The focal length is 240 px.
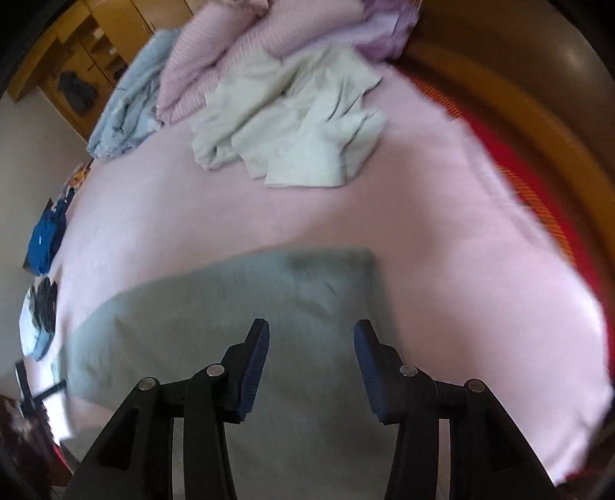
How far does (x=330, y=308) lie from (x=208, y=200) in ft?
0.718

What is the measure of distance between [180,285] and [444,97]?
0.471m

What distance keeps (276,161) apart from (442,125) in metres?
0.228

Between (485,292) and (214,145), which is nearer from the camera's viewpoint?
(485,292)

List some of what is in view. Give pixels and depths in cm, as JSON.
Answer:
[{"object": "crumpled pale green garment", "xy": [291, 127], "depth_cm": 26.3}]

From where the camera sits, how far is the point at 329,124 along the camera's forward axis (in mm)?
241

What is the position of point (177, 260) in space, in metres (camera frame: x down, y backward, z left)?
(-0.004, -0.258, 0.164)

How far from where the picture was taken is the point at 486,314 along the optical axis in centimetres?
15.0

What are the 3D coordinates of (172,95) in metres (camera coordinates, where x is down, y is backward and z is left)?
(-0.448, -0.427, 0.367)

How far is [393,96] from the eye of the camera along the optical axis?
0.292m

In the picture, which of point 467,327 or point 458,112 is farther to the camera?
point 458,112

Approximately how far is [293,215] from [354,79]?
257 mm

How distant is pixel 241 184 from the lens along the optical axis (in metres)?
0.283

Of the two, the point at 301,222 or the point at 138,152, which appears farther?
the point at 138,152

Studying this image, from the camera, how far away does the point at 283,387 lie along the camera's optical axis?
0.170 meters

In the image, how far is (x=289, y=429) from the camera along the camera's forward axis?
153mm

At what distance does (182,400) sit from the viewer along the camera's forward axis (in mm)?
62

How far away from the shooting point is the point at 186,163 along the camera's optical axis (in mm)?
356
